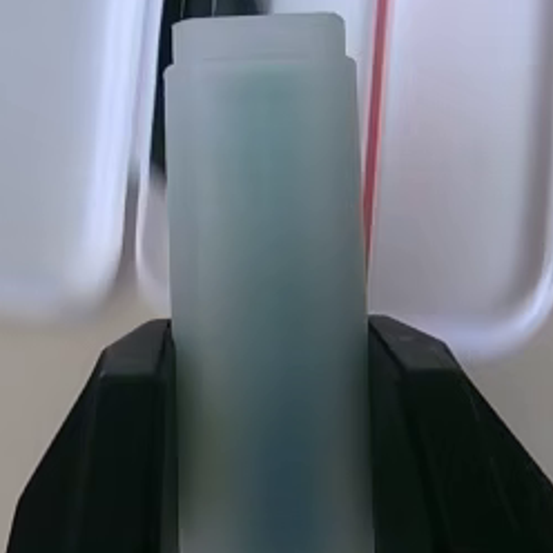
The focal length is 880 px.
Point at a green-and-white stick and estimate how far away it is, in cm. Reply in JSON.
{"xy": [268, 250], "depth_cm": 10.9}
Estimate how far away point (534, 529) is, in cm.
7.9
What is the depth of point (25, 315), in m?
0.203
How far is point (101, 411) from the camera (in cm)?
9.3
